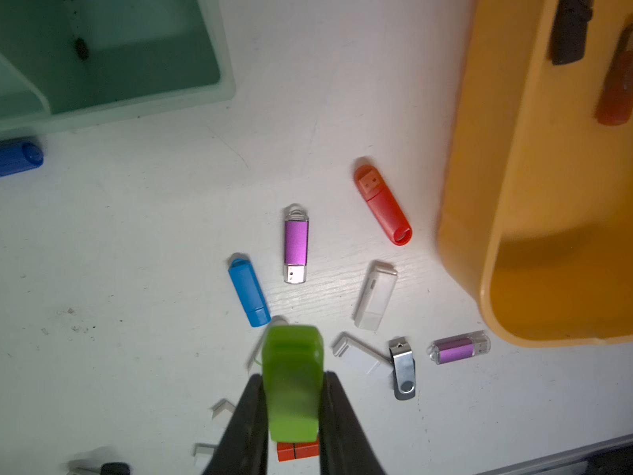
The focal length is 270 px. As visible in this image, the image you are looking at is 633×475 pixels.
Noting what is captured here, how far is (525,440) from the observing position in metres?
0.316

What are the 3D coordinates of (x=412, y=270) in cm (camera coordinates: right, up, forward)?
(7.7, -2.4, 22.0)

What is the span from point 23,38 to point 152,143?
0.213 feet

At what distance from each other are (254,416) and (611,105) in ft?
0.875

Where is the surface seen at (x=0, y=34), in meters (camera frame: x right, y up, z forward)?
(-0.123, 0.074, 0.094)

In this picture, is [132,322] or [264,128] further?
[132,322]

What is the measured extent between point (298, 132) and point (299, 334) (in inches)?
5.16

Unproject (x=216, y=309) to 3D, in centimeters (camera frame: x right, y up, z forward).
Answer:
(-8.0, -5.3, 20.6)

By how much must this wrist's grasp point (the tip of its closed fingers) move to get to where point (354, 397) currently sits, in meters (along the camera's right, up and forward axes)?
(0.042, -0.093, 0.163)

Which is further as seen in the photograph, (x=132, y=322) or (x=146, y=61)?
(x=132, y=322)

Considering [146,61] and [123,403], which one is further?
[123,403]

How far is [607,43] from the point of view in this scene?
0.180m

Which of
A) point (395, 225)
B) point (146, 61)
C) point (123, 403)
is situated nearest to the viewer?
point (146, 61)

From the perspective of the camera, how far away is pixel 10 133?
13.7 centimetres

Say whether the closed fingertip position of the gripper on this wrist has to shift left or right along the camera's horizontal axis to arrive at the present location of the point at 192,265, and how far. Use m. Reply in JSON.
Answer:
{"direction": "left", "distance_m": 0.085}

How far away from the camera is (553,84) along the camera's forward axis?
0.183 metres

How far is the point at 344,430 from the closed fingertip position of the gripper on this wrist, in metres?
0.031

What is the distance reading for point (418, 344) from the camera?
24.8 centimetres

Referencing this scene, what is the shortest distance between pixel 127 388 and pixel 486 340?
0.320 metres

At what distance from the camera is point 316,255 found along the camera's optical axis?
203mm

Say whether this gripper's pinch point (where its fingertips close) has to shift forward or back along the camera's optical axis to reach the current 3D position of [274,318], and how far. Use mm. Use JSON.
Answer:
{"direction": "forward", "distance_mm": 121}

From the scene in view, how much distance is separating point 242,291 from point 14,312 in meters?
0.168

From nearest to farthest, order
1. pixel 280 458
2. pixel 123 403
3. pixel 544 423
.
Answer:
pixel 123 403
pixel 280 458
pixel 544 423

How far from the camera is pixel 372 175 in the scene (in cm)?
18.2

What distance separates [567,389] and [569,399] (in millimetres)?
17

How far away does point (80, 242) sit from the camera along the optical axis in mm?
173

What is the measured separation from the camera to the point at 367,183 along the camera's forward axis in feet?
0.602
